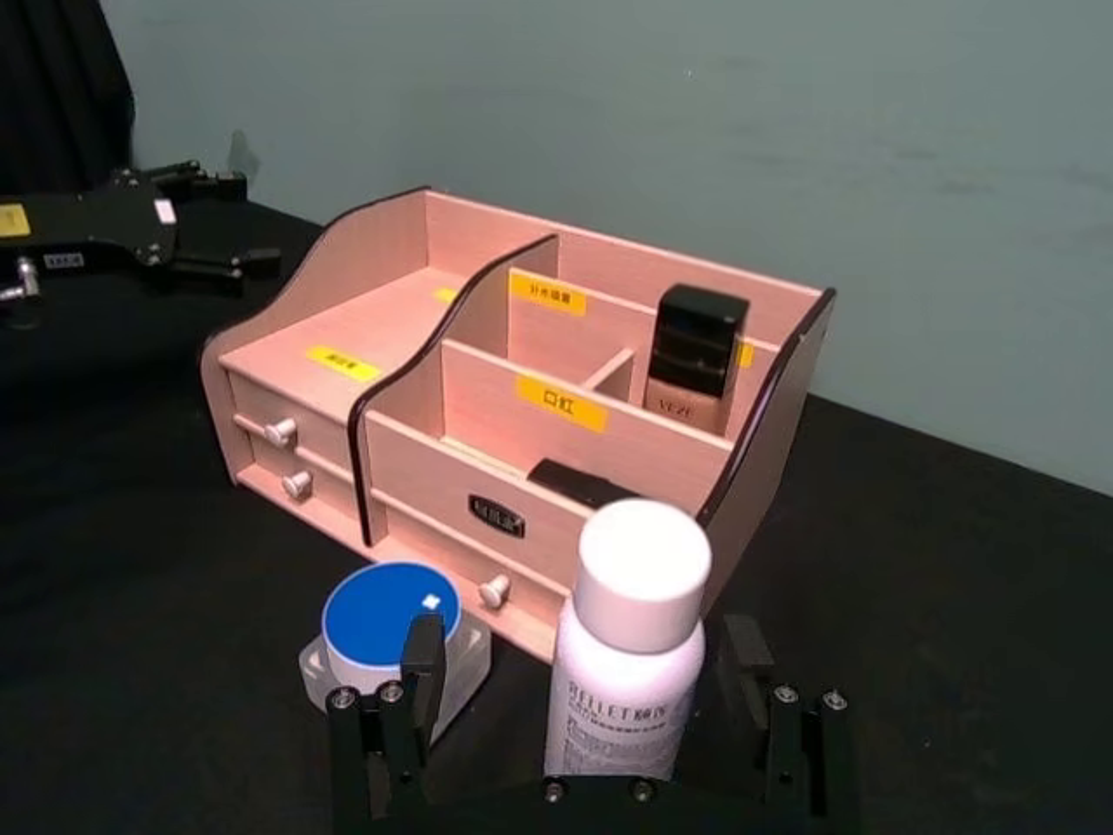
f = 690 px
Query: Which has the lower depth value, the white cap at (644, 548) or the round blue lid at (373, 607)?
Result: white cap
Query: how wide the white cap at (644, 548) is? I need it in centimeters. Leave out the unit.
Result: 3.2
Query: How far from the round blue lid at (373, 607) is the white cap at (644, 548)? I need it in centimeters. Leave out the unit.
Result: 13.8
